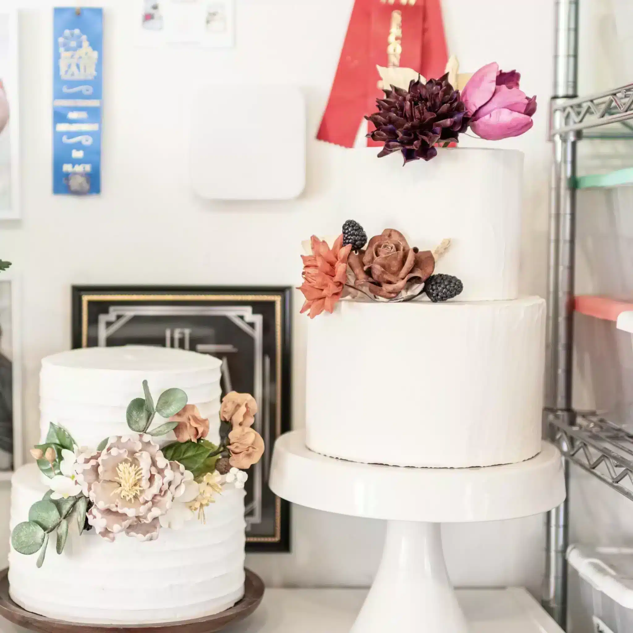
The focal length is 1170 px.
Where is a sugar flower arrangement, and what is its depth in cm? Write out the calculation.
Position in the image: (140, 471)
Edge pixels: (12, 530), (252, 428)
Size in pixels = √((252 - 12)² + (530 - 428)²) = 261 px
Real size ≈ 22.9 cm
Distance from the camera = focal length × real size / size in pixels = 1170 × 22.9 / 261 = 102.7 cm
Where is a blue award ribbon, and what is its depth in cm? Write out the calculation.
Position in the image: (78, 101)
Edge pixels: (76, 193), (78, 9)
Size in pixels = √((78 - 76)² + (193 - 9)²) = 184 px
Real size ≈ 19.2 cm
Distance from the camera = focal length × real size / size in pixels = 1170 × 19.2 / 184 = 122.1 cm
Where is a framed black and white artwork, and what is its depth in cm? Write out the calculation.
Position in the image: (220, 337)
Edge pixels: (154, 288), (288, 550)
Size in pixels = √((288 - 154)² + (550 - 288)²) = 294 px
Real size ≈ 31.1 cm
Distance from the camera = focal length × real size / size in pixels = 1170 × 31.1 / 294 = 123.8 cm
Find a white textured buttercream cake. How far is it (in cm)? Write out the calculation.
Position in the image: (425, 318)
Edge pixels: (415, 465), (438, 151)
Size in pixels = √((438 - 415)² + (465 - 151)²) = 315 px
Real size ≈ 27.3 cm
Distance from the camera = focal length × real size / size in pixels = 1170 × 27.3 / 315 = 101.4 cm
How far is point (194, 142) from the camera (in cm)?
121.0
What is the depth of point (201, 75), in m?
1.224
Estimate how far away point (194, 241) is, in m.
1.237
